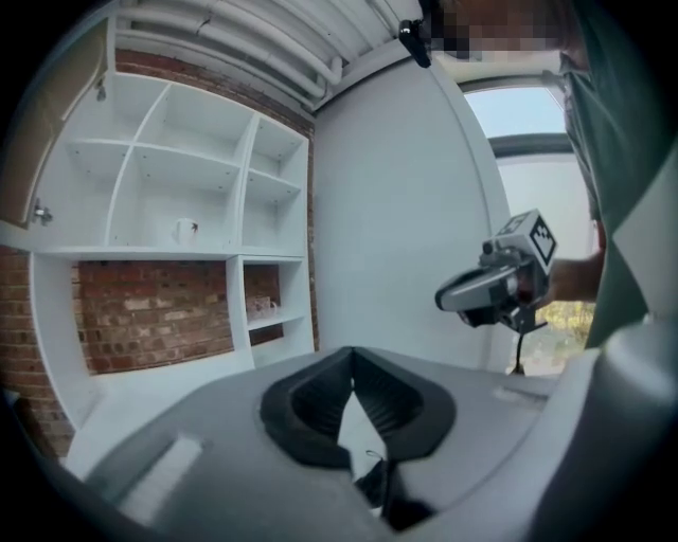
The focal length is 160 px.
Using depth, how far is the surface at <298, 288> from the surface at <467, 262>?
29.8 inches
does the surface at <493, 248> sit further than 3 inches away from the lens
yes
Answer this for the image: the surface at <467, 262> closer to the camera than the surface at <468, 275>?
no
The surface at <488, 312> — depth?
6.4 inches
